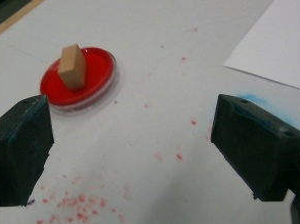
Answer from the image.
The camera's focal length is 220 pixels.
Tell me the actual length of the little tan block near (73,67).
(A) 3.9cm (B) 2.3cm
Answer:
(A) 3.9cm
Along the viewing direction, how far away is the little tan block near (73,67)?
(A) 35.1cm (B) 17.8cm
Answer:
(B) 17.8cm
